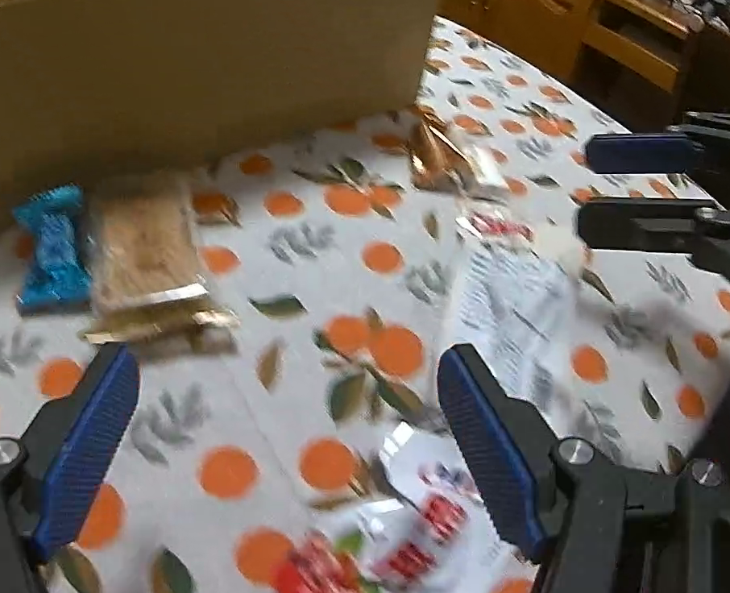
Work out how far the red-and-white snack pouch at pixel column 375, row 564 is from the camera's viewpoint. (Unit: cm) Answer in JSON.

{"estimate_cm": 14.8}

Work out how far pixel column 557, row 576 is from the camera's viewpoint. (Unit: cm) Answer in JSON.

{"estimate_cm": 5.8}

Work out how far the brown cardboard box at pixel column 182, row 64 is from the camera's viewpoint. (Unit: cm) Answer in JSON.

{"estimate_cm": 21.3}

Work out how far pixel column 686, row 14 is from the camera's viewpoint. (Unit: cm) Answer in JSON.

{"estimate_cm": 112.4}

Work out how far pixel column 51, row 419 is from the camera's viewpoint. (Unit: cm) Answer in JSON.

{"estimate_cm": 7.9}

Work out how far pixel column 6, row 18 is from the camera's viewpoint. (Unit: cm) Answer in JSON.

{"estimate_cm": 13.8}

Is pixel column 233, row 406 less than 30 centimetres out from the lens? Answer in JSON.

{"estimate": true}

